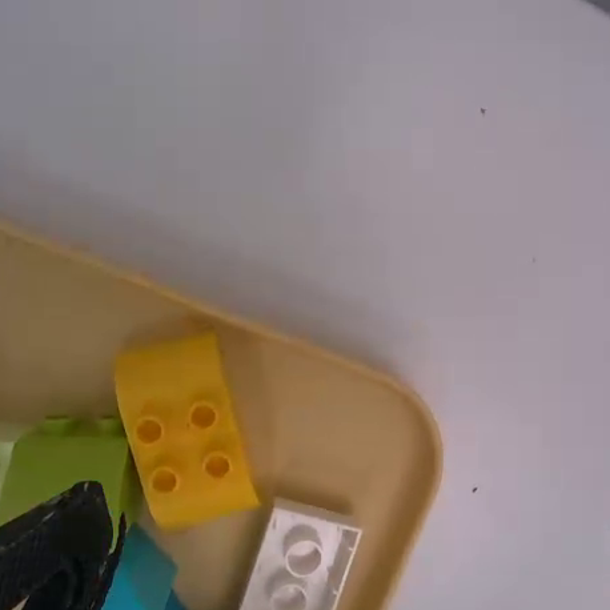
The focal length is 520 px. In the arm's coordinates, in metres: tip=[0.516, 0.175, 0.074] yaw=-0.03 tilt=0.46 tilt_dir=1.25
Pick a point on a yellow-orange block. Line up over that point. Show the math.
Yellow-orange block: at (184, 432)
Spot straight below the gripper: (325, 417)
Offset right in the image ~ -0.045 m
Offset up in the image ~ 0.001 m
Image right, in the arm's axes = (cos(yaw), sin(yaw)) = (cos(-0.03), sin(-0.03)) = (1.000, -0.030)
Image up, in the arm's axes = (-sin(yaw), cos(yaw)) = (0.030, 1.000)
Move = offset right * image right + offset up * image up = -0.045 * (1.000, -0.030) + 0.001 * (0.030, 1.000) = (-0.045, 0.002) m
New position = tip + move = (0.516, 0.175) + (-0.045, 0.002) = (0.471, 0.177) m
Length of the move = sqrt((-0.045)**2 + 0.002**2) = 0.045 m
Lined up before the move (within 0.02 m)? 0.045 >= 0.02, so no
